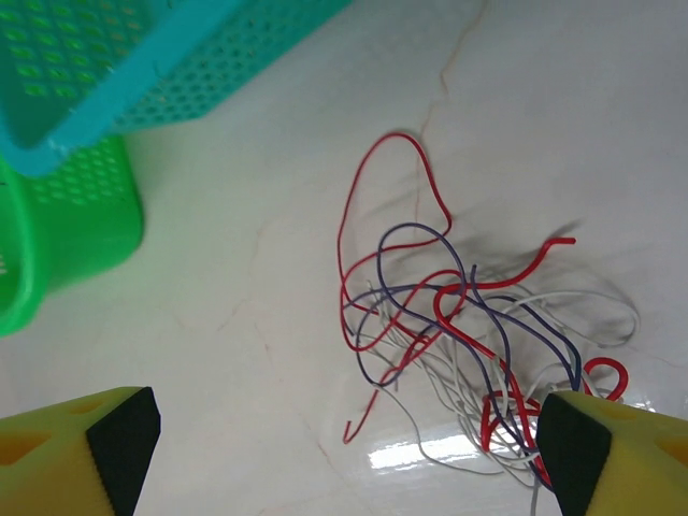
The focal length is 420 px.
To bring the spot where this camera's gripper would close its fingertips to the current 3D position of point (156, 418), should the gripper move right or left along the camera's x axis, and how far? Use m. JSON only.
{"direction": "left", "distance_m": 0.043}

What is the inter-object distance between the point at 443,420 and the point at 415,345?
1.69 inches

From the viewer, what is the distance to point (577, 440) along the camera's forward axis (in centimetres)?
8.0

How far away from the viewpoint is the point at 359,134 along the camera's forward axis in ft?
0.744

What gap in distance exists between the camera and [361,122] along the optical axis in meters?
0.225

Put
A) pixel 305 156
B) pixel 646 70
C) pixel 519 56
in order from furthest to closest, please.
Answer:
pixel 305 156 > pixel 519 56 > pixel 646 70

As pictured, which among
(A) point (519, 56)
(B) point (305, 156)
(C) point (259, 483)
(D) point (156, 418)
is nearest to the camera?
(D) point (156, 418)

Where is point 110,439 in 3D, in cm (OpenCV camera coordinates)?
(-4.3, 3.4, 7.8)

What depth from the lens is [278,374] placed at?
0.277 m

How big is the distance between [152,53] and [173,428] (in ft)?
0.959

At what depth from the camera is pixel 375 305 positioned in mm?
236

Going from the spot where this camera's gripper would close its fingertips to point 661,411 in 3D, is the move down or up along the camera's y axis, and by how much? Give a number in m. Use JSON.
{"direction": "down", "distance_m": 0.031}

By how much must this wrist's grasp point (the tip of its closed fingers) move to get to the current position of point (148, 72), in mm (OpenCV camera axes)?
(-71, -101, 58)

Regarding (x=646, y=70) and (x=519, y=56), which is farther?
(x=519, y=56)

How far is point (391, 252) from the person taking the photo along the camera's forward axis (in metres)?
0.227

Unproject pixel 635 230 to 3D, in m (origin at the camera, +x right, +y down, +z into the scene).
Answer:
(0.122, -0.011, 0.173)

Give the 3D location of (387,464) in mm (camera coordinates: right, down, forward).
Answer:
(27, 121, 247)

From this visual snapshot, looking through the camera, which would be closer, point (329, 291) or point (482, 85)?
point (482, 85)

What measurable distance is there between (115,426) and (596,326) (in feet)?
0.615

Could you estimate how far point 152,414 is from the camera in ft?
0.304

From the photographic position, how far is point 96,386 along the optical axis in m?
0.386

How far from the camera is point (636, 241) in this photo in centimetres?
17.3

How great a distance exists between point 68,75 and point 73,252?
10.2cm

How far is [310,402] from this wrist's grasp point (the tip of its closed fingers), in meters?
0.185

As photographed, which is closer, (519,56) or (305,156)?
(519,56)

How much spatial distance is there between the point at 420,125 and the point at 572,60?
0.069 metres

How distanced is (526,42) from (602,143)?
0.055 meters
